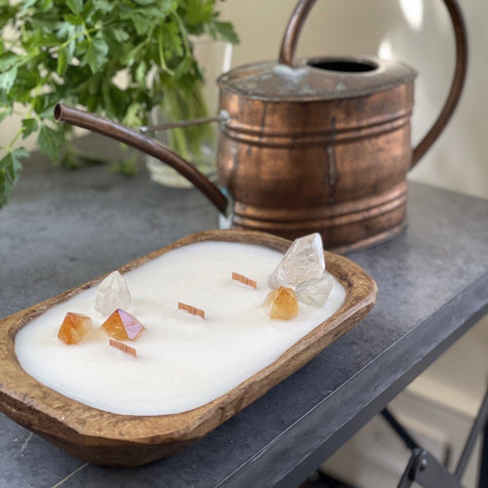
Give your best guess for how wide the amber crystal chunk located at (123, 326) is. I need it in millimeters. A rough figure will do.
My estimate is 25 millimeters.
Would a ruler show the clear quartz crystal located at (300, 262) as wider than 10 millimeters? True or false?
True.
What's the distance between the watering can spout located at (142, 146) and the amber crystal chunk located at (123, 326)? I need it in millimeters. A rough figure will do.
Estimated: 204 millimeters.
